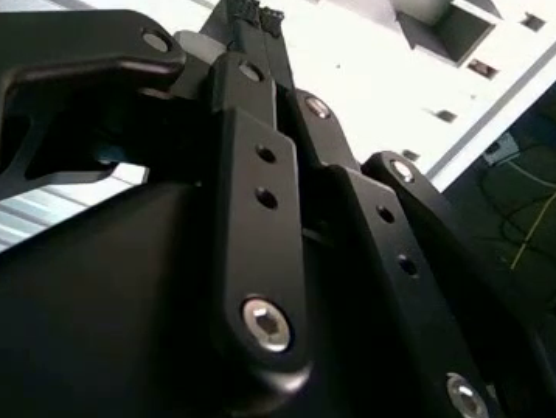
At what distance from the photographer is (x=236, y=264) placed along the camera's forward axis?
0.251 feet

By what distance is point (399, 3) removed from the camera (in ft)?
1.203

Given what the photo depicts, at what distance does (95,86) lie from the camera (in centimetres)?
10.3

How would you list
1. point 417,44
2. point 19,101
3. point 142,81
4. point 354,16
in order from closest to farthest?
point 19,101 → point 142,81 → point 417,44 → point 354,16

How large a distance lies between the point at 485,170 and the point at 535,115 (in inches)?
7.42

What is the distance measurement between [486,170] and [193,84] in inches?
60.52

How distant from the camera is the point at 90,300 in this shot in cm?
7.0

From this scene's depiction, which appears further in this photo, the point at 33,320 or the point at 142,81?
the point at 142,81

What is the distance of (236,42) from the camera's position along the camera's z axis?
0.146 m

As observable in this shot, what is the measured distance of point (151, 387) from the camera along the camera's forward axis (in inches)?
2.61

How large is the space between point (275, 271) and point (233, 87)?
4.9cm

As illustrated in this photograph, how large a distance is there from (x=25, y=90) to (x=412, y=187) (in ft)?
0.255

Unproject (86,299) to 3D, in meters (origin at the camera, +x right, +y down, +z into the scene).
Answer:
(-0.022, 0.010, 0.070)

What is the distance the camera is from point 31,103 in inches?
3.59

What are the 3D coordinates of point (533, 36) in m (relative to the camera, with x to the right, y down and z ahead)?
(0.157, -0.107, 0.394)

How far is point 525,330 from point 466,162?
1.217 feet

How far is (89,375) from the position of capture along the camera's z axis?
0.063m

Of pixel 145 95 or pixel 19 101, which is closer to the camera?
pixel 19 101

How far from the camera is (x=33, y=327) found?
0.063 metres

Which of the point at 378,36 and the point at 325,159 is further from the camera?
the point at 378,36

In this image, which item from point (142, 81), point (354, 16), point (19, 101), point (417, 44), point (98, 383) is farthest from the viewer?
point (354, 16)

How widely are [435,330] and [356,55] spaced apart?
0.328 metres

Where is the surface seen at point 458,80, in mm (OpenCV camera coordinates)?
(117, -85, 414)
